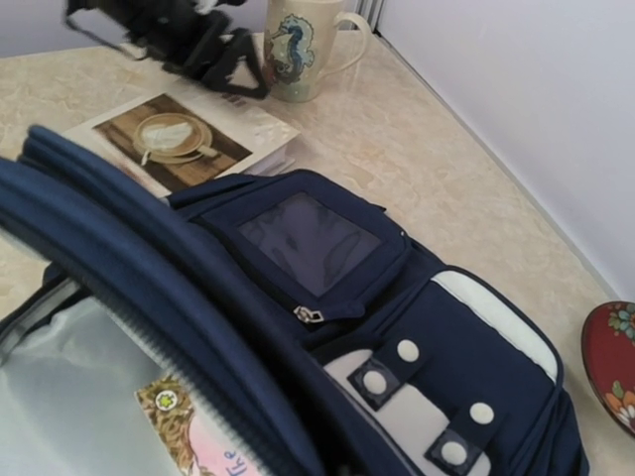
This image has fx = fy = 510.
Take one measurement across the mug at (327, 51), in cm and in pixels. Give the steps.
True size ≈ 11.9 cm
Edge pixels: (265, 51), (366, 51)
Size in pixels = 366 − 265 = 101 px
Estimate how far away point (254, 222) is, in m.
0.361
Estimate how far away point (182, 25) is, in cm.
43.0
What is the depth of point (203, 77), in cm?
44.5
